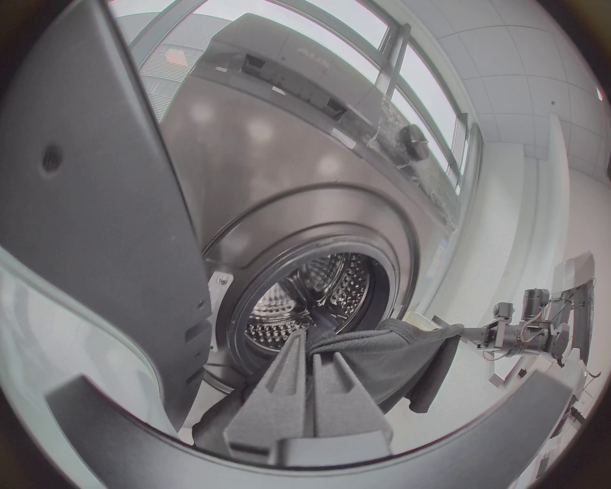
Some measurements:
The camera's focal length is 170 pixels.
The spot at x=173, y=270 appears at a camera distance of 0.076 m.
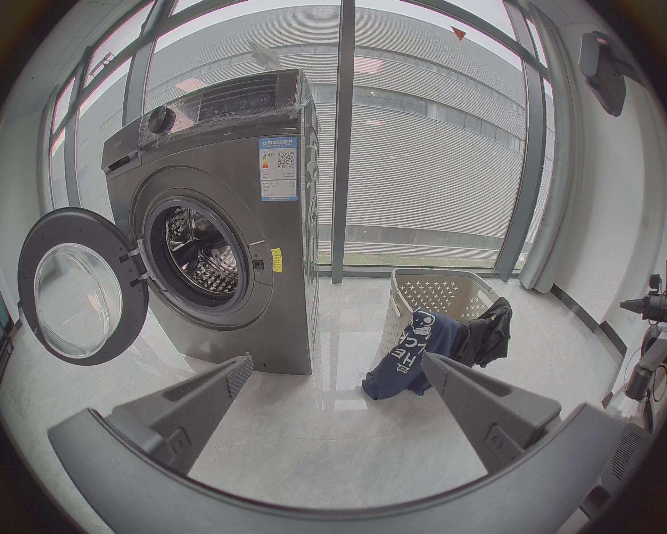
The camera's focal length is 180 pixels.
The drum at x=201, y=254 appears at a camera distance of 0.657 m.
